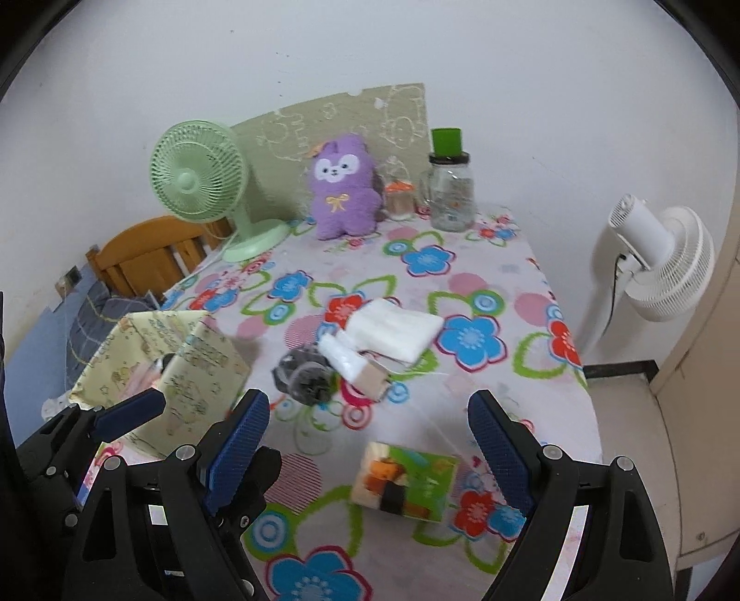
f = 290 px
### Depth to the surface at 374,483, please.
18.4 centimetres

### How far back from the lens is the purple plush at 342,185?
49.2 centimetres

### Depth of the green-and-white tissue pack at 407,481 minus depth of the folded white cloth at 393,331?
-11.4 centimetres

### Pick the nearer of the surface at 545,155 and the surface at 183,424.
the surface at 183,424

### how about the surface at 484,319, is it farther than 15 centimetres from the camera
yes

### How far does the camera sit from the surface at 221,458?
6.9 centimetres

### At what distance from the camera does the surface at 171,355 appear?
29.4 centimetres

